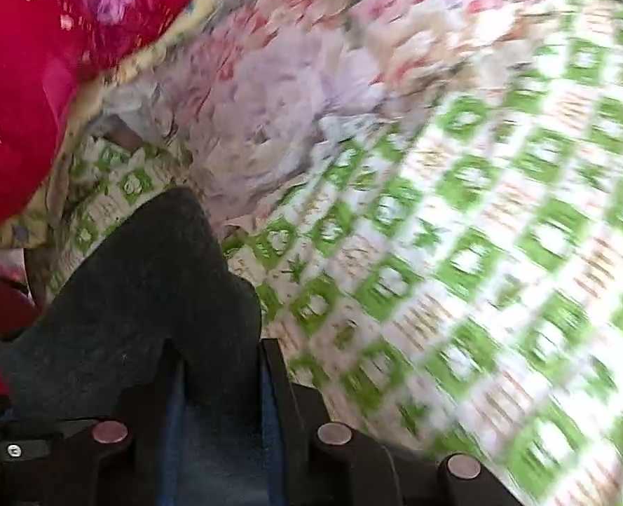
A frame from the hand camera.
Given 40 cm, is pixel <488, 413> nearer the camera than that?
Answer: yep
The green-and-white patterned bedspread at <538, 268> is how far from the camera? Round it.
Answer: 24 cm
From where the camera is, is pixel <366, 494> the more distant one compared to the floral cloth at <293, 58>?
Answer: nope
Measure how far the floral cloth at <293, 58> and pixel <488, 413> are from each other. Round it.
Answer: 33 cm
